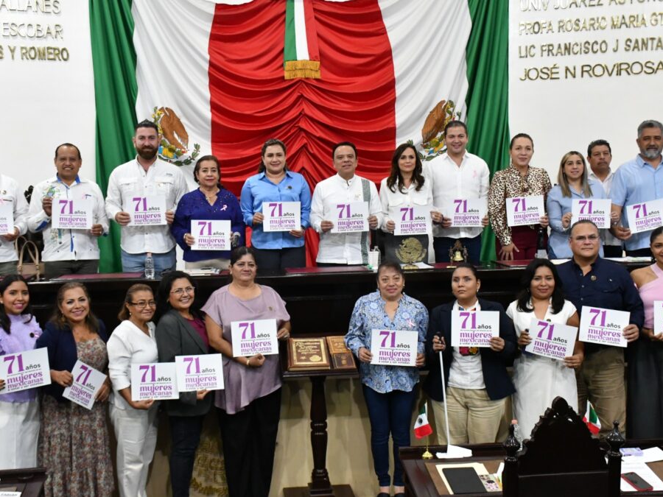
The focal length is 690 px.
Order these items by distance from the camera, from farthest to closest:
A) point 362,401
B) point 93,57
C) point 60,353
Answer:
point 93,57 → point 362,401 → point 60,353

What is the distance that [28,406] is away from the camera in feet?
12.0

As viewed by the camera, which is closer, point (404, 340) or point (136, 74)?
point (404, 340)

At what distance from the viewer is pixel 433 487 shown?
8.90 ft

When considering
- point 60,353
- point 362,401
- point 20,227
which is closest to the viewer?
point 60,353

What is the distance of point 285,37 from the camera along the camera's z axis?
7063mm

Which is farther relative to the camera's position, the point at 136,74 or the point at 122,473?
the point at 136,74

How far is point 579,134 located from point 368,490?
481cm

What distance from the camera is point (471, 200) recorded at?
211 inches

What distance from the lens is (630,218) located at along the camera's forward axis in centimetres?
529

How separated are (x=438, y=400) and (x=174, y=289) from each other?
63.8 inches

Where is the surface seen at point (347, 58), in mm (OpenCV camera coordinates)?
(163, -1963, 7169)

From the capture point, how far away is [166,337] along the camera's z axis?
3788mm

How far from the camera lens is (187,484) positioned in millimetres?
3924

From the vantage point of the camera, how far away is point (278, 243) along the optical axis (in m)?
5.36

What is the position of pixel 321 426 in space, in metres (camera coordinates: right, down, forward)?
(-0.06, 1.04, 4.04)

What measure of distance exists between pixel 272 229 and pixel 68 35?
3.39m

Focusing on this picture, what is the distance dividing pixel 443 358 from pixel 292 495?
126 centimetres

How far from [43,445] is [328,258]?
8.15 feet

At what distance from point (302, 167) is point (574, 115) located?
298 centimetres

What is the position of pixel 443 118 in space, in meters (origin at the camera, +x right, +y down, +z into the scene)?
(1.18, -1.37, 7.28)

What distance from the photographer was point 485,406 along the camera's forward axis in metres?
3.87

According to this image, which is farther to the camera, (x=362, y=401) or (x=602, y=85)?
(x=602, y=85)
